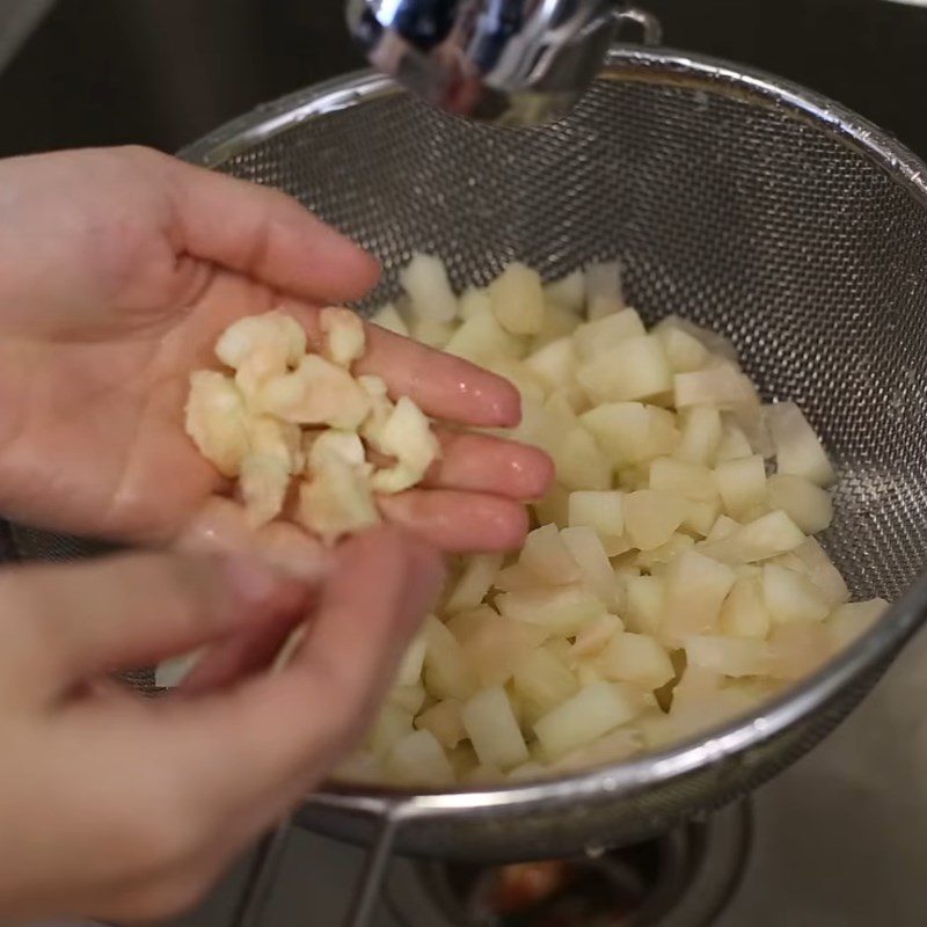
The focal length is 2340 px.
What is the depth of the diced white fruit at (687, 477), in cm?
72.6
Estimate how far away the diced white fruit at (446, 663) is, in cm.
68.5
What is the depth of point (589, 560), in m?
0.701
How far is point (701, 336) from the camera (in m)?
0.770
